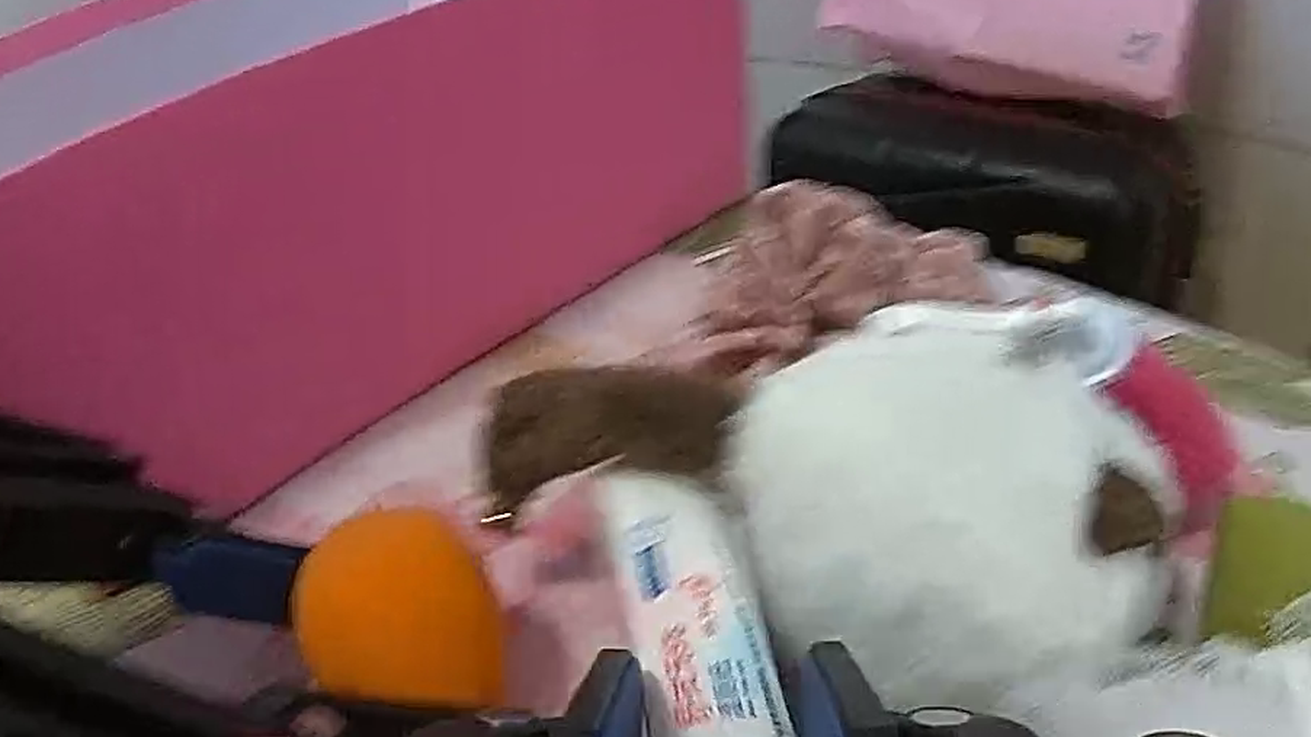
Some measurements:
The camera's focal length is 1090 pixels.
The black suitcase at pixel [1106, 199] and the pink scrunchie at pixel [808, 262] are 584 mm apart.
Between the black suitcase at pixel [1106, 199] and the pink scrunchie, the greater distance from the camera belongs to the black suitcase.
